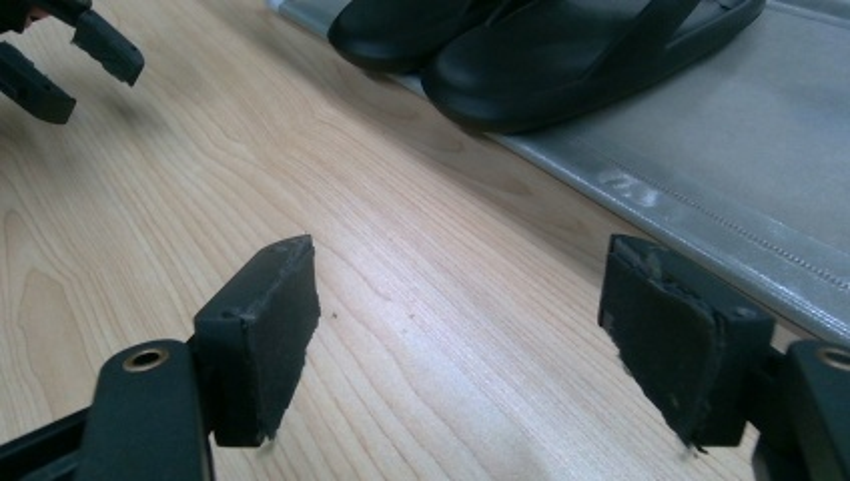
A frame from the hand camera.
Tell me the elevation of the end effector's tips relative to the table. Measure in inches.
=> 3.2
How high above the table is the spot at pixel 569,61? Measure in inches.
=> 1.4
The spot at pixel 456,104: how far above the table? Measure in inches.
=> 1.2
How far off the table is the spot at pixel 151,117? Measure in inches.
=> 0.0
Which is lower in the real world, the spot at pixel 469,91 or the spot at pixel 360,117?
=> spot at pixel 360,117
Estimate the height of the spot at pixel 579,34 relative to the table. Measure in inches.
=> 1.4
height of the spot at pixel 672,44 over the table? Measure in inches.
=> 1.1
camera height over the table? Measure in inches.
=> 7.0
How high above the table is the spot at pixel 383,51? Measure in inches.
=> 1.3
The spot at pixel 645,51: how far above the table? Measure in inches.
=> 1.3
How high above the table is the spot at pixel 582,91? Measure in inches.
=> 1.2
